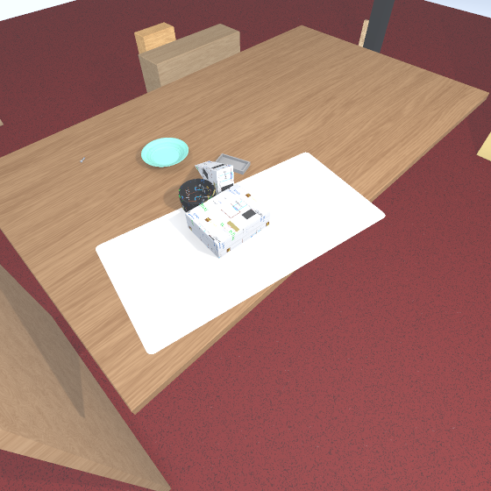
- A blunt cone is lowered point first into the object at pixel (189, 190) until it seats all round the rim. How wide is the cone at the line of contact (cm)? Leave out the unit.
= 8.8
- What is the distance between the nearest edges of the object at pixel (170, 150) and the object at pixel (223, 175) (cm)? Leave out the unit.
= 3.4
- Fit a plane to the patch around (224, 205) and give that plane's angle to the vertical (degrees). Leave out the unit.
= 90
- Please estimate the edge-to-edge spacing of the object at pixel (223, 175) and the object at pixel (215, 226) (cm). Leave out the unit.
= 1.1
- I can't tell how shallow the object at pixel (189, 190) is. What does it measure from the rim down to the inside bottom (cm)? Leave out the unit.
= 4.3
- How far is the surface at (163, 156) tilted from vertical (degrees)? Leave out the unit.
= 90
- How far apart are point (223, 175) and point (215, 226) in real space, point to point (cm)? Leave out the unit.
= 14.7
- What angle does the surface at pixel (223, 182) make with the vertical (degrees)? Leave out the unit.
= 0
